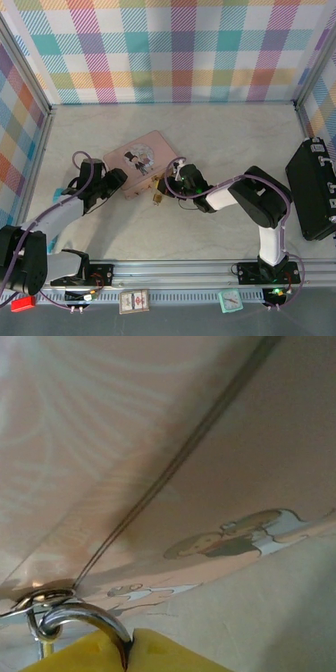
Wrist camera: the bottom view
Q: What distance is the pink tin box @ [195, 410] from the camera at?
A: 4.5 centimeters.
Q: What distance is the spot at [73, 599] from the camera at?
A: 9.6 centimeters.
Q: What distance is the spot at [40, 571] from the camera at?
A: 7.5 centimeters.
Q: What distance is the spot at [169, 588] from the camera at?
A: 11.6 centimeters.
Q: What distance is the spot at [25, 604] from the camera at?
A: 9.0 centimeters.
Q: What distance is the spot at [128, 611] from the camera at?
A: 13.5 centimeters.
